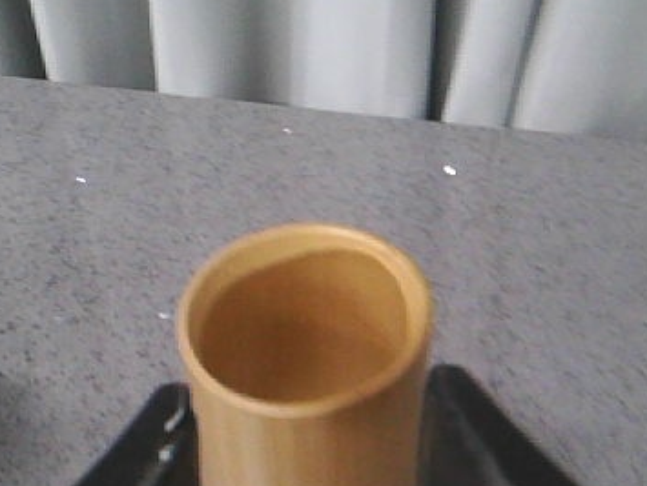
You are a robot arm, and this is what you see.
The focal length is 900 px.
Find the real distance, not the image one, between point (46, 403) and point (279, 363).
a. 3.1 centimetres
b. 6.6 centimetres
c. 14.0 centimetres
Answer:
c.
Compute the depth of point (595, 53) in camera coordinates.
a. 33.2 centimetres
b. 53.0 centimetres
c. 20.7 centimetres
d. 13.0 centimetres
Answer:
b.
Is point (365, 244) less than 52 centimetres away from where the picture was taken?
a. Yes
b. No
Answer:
a.
